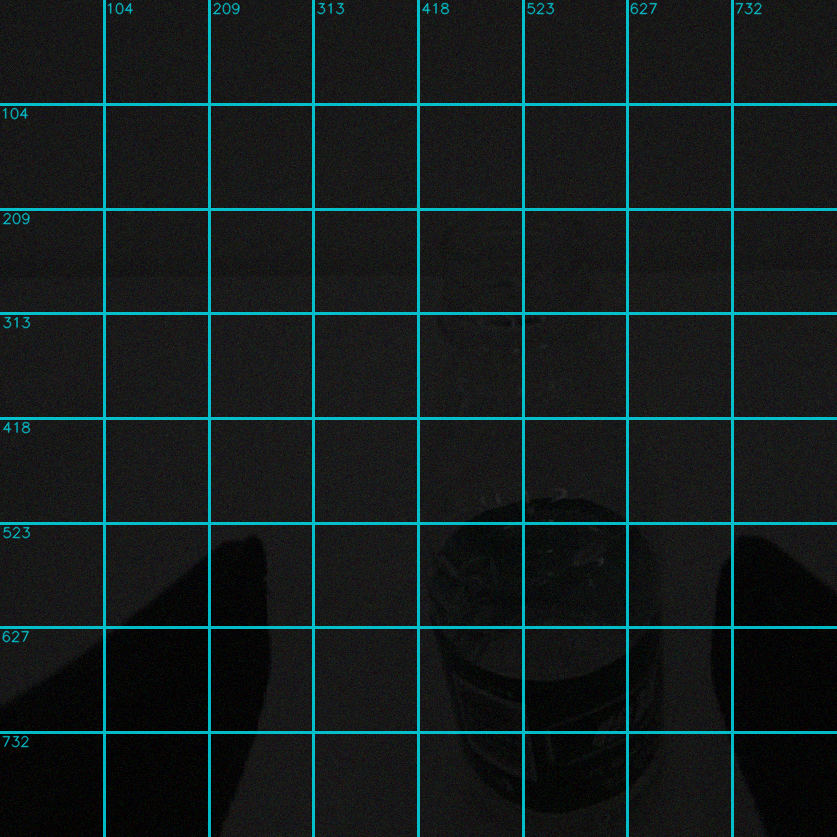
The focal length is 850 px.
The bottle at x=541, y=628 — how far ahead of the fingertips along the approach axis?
5.2 centimeters
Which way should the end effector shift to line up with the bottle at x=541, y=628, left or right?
Right
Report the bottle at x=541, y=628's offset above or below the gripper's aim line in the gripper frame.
5.5 centimeters down
